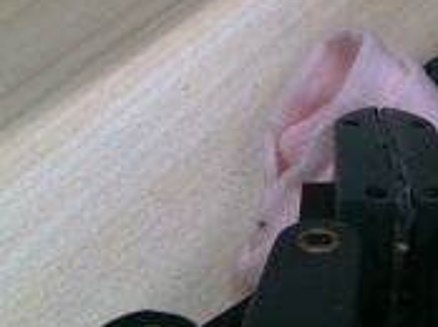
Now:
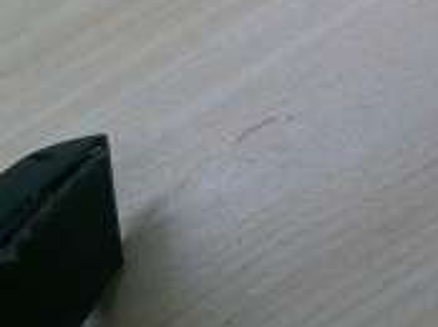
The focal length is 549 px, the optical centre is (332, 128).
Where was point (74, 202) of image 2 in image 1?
on the gripper
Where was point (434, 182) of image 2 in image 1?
out of view
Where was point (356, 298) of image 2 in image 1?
out of view
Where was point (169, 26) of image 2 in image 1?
out of view
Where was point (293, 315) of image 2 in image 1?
out of view
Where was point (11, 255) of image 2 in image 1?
on the gripper
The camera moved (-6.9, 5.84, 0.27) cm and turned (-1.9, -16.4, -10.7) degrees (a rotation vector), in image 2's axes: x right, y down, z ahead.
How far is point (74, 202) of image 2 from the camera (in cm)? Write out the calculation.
Same point in image 1: it moves with the camera, so can't triangulate
Depth ≈ 7.2 cm
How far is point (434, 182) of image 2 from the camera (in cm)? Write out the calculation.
Same point in image 1: out of view, so can't triangulate
Depth ≈ 10.2 cm
